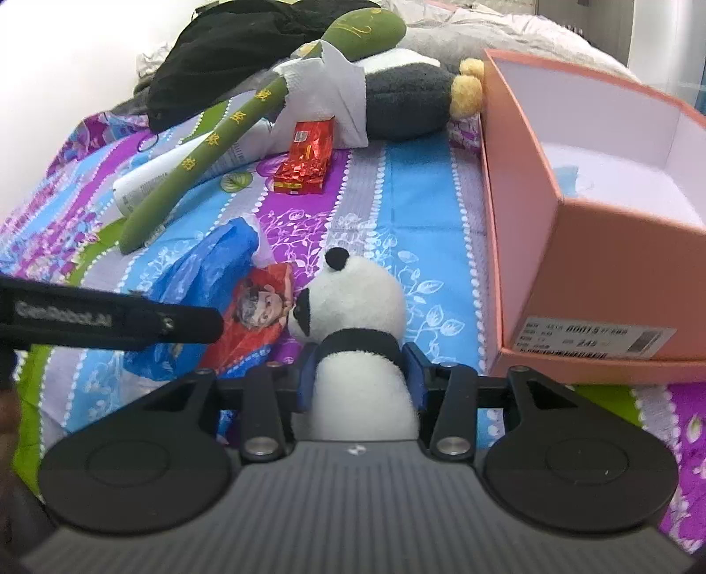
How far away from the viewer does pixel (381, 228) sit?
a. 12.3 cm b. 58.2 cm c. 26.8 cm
c
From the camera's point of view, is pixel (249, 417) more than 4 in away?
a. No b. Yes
a
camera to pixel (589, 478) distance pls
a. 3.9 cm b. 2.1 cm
a
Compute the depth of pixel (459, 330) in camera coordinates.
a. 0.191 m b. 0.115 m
a
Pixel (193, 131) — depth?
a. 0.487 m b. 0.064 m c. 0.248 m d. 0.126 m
a
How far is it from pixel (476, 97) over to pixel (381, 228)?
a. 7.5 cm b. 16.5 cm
b
